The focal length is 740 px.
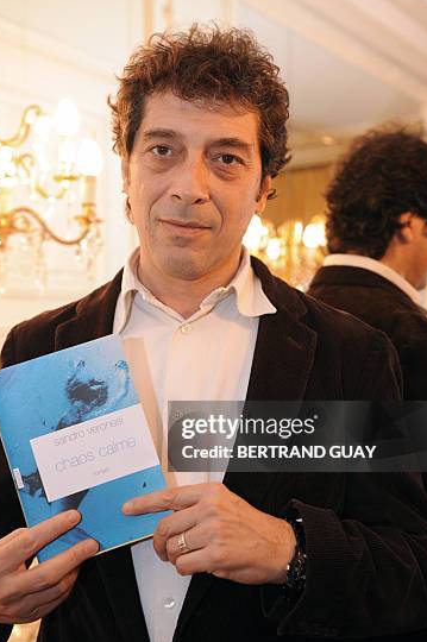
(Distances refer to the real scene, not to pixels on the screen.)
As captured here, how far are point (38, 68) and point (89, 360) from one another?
63.9 inches

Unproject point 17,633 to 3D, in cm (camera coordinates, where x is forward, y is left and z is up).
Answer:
(154, 40, -64)

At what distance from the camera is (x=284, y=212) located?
3363 mm

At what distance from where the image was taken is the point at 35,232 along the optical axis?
209cm

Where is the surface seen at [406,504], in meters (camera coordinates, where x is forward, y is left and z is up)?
(0.95, -0.24, -0.23)

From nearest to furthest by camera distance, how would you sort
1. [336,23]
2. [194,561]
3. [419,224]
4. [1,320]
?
[194,561], [419,224], [1,320], [336,23]

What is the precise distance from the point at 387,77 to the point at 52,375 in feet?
11.7

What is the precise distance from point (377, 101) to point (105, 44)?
2.03 meters

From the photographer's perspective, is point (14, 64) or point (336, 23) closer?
point (14, 64)

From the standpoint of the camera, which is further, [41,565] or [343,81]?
[343,81]

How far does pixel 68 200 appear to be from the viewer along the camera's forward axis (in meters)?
1.94

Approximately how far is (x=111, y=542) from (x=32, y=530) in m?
0.09

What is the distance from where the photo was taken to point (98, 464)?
87 cm

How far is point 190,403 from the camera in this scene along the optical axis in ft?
3.21

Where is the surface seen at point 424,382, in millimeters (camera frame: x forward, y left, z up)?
(1212, -344, -100)

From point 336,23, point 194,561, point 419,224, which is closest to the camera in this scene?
point 194,561

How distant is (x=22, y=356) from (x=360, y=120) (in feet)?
11.0

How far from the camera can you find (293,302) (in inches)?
41.6

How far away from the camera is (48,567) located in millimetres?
832

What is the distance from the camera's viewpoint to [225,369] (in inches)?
39.6

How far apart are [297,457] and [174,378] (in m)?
0.19

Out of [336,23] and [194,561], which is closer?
[194,561]

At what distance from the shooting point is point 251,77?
3.33 ft
